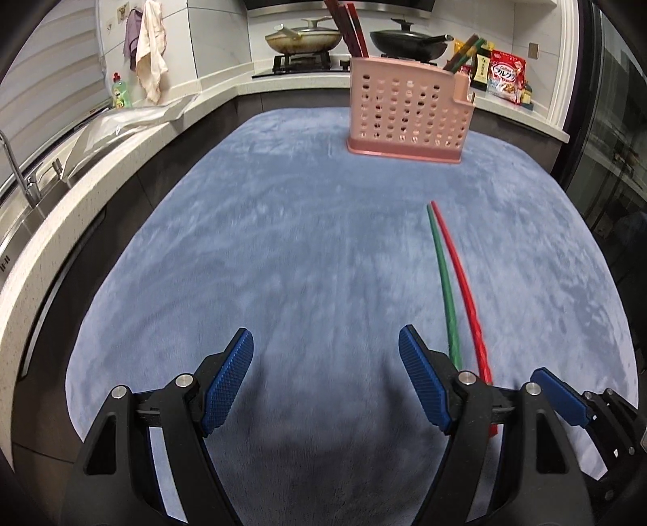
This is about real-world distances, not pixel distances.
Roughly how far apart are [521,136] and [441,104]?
75.4cm

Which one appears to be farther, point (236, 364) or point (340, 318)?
point (340, 318)

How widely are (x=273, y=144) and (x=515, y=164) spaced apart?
469 mm

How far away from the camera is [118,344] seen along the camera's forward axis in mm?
152

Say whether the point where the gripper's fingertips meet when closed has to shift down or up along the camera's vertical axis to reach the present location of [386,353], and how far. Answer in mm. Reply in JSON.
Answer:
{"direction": "down", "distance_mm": 27}

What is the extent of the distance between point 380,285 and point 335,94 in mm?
723

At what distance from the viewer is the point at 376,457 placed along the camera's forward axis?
0.367 ft

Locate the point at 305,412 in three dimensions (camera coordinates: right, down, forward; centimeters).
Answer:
(-1.1, 9.2, 13.2)

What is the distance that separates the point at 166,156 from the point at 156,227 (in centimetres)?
28.3

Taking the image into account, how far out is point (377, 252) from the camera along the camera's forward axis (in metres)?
0.21

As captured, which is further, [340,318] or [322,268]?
[322,268]

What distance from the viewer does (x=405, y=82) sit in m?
0.24

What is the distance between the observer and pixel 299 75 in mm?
652

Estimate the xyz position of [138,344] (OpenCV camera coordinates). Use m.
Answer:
(-0.153, 0.067, 0.155)

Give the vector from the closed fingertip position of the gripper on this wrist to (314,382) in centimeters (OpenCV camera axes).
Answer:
(-0.6, 4.1, 1.4)

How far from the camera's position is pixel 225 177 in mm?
305

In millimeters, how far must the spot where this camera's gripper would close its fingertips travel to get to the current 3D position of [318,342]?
37

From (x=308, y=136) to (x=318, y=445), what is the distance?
1.377 feet

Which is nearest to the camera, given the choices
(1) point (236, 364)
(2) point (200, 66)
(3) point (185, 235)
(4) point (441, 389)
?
(4) point (441, 389)

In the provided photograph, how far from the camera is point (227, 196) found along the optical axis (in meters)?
0.27

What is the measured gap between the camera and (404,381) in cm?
14.3

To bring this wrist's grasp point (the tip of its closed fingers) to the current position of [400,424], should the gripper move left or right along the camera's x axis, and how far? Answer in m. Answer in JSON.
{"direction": "right", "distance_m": 0.047}

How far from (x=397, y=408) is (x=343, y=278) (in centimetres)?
10.6

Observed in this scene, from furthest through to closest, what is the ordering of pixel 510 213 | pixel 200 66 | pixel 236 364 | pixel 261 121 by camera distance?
1. pixel 200 66
2. pixel 261 121
3. pixel 510 213
4. pixel 236 364

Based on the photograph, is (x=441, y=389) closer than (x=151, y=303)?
Yes

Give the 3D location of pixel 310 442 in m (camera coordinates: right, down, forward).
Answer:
(-0.008, 0.107, 0.120)

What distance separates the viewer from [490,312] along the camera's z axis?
0.563ft
